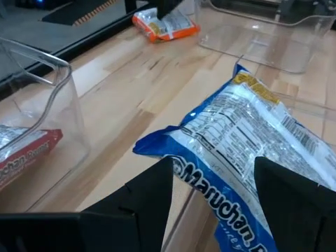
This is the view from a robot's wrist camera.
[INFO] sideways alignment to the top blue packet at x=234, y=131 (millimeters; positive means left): -15
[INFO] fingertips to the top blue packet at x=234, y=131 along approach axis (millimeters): 30
